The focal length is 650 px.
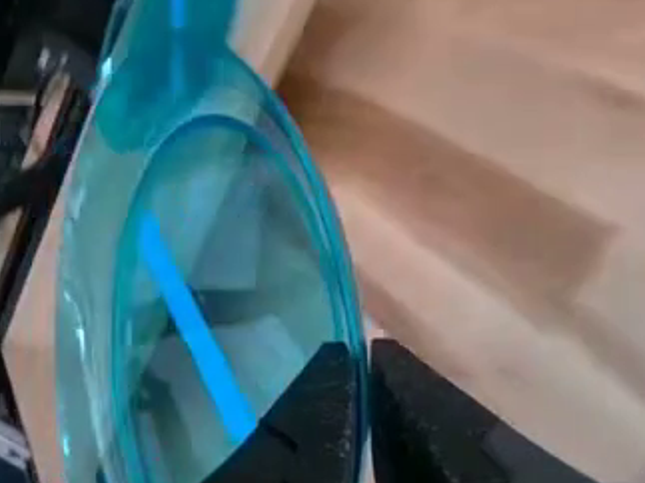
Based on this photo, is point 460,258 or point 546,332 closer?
point 546,332

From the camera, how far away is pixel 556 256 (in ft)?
0.785

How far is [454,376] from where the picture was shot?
261 mm

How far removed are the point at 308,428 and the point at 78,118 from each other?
0.549 metres

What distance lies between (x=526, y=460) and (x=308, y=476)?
0.023m

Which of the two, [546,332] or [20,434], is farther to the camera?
[20,434]

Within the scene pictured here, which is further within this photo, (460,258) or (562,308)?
(460,258)

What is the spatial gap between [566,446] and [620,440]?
19mm

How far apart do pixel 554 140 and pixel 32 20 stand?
43.9 centimetres

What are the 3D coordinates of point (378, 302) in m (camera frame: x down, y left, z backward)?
(0.028, -0.025, -0.298)

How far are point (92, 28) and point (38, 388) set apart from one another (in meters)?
0.297

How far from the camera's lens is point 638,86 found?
0.230m

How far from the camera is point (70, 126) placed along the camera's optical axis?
1.861ft

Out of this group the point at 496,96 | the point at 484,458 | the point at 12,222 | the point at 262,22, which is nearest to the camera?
the point at 484,458

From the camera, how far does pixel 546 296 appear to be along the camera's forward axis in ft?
0.785

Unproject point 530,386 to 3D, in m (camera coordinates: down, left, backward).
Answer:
(0.053, -0.075, -0.237)

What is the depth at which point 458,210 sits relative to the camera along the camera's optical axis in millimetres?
275

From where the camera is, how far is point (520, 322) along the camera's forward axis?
24.5cm

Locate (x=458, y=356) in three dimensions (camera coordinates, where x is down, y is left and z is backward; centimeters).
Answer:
(4.6, -5.4, -26.1)

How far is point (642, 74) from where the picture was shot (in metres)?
0.230

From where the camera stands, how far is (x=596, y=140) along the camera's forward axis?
238 mm

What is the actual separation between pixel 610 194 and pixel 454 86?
0.296 ft

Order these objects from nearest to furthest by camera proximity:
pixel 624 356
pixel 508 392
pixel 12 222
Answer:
1. pixel 624 356
2. pixel 508 392
3. pixel 12 222
